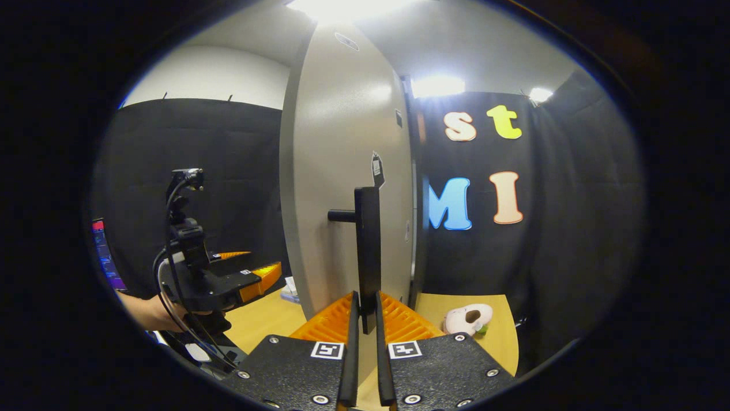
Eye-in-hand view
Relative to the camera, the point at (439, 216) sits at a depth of 81.9 centimeters.
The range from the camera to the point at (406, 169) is 30.1 centimeters.
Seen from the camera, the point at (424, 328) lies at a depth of 7.6 centimeters.
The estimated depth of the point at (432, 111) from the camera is 85.0 centimeters.
